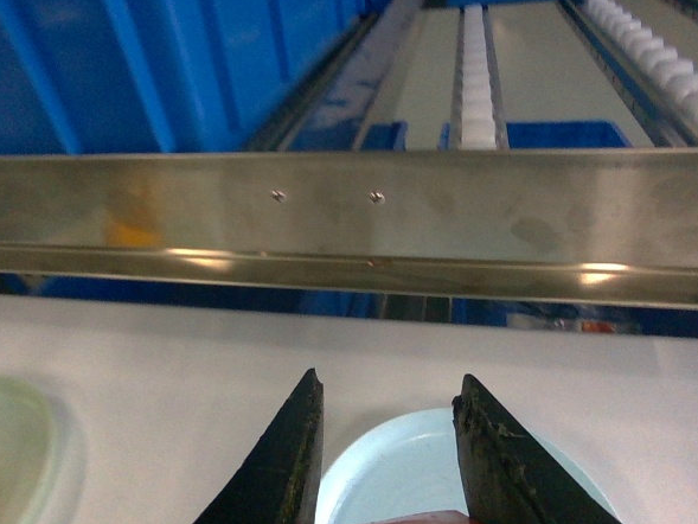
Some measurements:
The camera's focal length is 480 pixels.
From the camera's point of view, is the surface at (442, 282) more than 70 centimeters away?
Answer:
No.
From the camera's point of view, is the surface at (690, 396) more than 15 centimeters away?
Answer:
Yes.
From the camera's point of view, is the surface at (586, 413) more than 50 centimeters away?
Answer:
No.
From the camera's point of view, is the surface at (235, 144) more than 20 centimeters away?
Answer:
Yes.
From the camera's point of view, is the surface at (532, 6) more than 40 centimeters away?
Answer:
Yes.
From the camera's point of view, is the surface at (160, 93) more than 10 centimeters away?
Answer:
Yes.
